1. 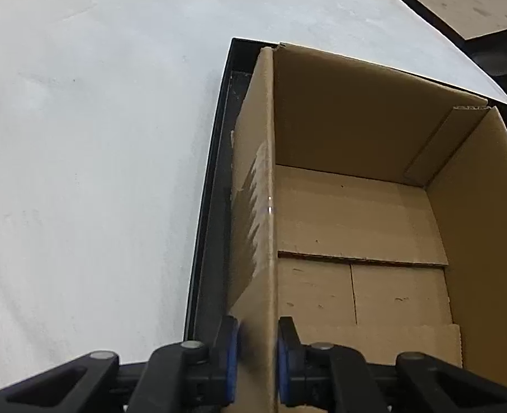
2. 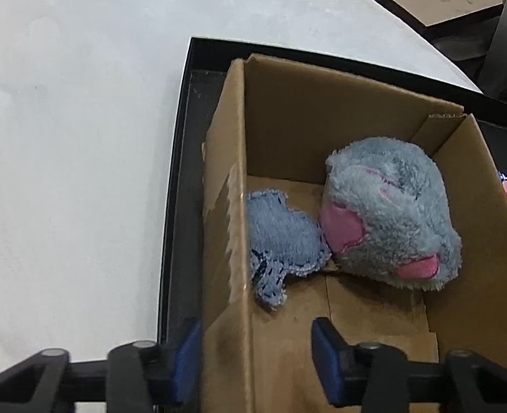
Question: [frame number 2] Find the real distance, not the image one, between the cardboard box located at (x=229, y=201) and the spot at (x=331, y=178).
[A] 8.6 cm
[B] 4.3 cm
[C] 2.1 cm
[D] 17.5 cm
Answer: [A] 8.6 cm

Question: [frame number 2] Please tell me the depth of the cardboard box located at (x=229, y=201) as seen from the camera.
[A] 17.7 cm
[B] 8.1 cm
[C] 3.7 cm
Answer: [A] 17.7 cm

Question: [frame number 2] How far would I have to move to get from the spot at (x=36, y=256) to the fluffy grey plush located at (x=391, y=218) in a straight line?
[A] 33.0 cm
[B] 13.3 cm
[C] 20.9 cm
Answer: [C] 20.9 cm

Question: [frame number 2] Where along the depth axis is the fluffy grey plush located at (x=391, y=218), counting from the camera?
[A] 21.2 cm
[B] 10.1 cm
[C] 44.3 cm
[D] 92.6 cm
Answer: [A] 21.2 cm

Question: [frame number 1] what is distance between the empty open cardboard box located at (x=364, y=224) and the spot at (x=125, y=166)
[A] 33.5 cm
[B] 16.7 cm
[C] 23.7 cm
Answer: [B] 16.7 cm

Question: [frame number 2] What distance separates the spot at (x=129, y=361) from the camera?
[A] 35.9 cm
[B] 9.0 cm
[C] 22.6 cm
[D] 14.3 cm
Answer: [B] 9.0 cm

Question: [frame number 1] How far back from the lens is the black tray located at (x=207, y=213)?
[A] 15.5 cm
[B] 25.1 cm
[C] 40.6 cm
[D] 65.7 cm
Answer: [B] 25.1 cm

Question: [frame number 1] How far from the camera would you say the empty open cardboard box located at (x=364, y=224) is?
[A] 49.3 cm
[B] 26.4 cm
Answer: [B] 26.4 cm

